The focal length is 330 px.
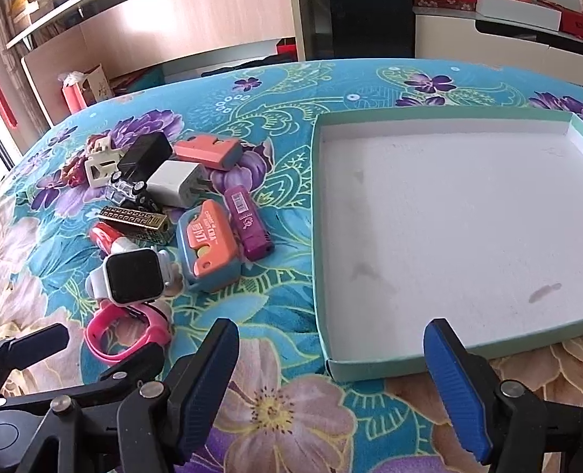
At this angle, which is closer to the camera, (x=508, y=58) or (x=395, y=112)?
(x=395, y=112)

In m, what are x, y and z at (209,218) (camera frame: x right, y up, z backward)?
(-0.060, 0.013, -0.234)

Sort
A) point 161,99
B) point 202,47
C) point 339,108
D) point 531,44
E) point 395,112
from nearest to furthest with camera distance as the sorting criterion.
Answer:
point 395,112 → point 339,108 → point 161,99 → point 531,44 → point 202,47

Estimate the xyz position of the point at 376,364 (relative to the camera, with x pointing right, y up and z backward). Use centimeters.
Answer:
(3.7, -5.8, -13.7)

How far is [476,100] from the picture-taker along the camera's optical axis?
0.328m

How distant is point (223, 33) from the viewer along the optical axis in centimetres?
131.2

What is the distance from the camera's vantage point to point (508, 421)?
0.056 m

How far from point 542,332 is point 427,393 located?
0.067 meters

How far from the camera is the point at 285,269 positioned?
21.5cm

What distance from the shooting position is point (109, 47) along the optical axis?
52.98 inches

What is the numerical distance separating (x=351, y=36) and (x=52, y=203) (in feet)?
3.978

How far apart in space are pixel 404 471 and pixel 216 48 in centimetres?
166.3

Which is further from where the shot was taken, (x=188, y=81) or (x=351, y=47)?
(x=351, y=47)

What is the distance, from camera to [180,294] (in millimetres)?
219

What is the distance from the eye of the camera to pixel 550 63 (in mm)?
998

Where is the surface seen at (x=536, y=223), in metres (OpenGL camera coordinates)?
(0.183, 0.011, -0.198)

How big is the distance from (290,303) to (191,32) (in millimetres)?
1579

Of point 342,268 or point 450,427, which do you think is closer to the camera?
point 450,427

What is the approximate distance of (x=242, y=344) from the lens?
0.184 meters

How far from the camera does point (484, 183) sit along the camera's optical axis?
0.234m

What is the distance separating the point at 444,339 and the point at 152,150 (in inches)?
12.85

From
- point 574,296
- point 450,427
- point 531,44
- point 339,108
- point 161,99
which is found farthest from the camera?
point 531,44

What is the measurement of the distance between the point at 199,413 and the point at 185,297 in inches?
5.83
